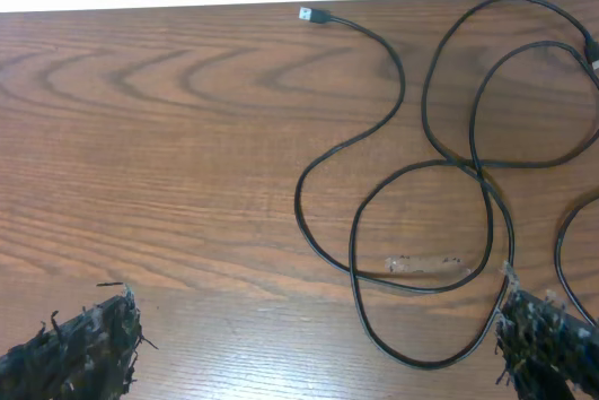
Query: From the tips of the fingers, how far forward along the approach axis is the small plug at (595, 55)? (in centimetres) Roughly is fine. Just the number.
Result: 33
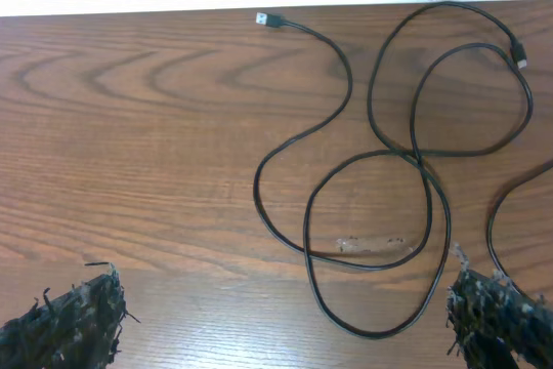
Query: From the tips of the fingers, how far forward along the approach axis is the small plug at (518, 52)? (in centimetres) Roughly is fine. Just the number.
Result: 34
